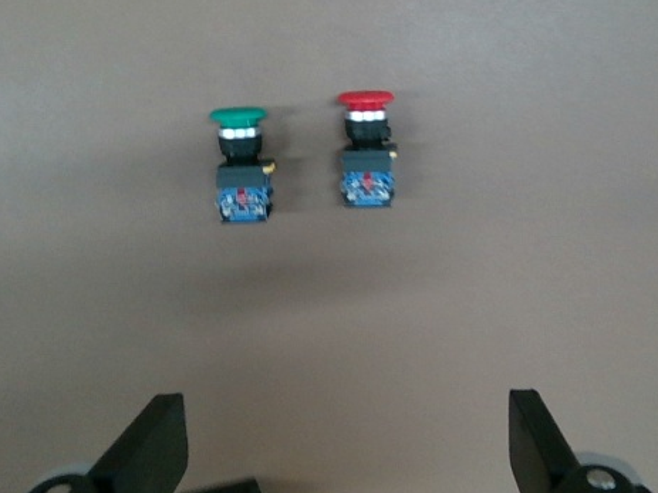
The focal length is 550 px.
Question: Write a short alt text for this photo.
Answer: Two push buttons on a plain surface

Question: Distance of the red button located at (368, 149) from the lens (centimetres)? Just the number.
Answer: 37.8

Question: For a straight-on approach to the red button located at (368, 149), what lateral and vertical repositioning does the gripper need first (centimetres)?
Answer: right by 0.2, up by 7.0

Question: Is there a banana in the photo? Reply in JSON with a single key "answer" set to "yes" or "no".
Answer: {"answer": "no"}

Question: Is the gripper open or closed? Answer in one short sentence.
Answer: The gripper is open.

